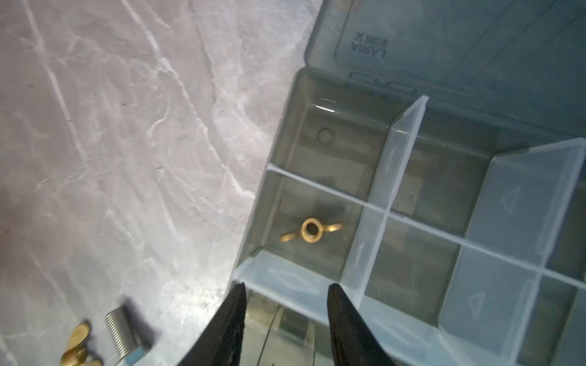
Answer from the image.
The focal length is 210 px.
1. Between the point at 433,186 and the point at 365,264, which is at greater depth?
the point at 433,186
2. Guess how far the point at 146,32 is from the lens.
21.4cm
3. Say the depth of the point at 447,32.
16.1cm
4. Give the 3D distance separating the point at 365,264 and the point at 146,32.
28.5cm
